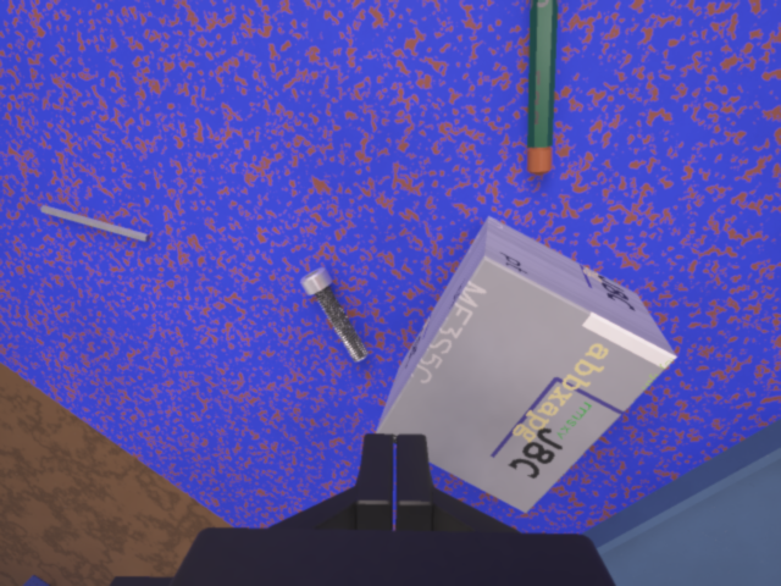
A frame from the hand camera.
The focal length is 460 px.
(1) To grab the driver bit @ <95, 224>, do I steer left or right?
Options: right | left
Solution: left
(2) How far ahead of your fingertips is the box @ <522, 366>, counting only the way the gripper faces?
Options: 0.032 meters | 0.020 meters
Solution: 0.020 meters
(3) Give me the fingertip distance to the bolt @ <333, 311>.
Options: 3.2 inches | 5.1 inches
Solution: 3.2 inches
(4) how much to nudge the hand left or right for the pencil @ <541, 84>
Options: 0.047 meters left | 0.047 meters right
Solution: 0.047 meters right
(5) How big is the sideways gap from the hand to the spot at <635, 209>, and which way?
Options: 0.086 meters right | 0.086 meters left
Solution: 0.086 meters right
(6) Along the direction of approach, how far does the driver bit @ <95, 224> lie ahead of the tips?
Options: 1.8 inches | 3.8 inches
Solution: 3.8 inches
